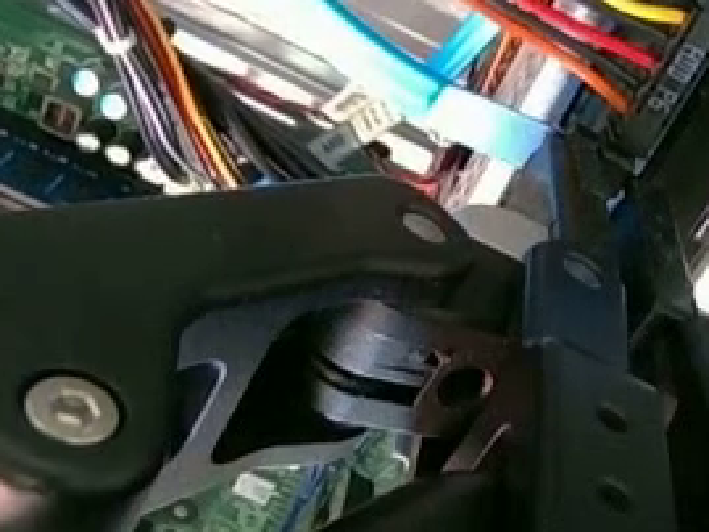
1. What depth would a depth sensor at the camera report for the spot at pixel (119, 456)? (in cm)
7.4 cm
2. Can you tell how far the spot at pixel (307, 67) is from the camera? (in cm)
32.0 cm
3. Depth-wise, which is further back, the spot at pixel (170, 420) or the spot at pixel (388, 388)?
the spot at pixel (388, 388)
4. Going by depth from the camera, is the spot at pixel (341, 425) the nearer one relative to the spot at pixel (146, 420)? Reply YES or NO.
NO
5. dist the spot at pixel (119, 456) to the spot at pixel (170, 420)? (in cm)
0.6 cm
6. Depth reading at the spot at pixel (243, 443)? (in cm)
11.0 cm
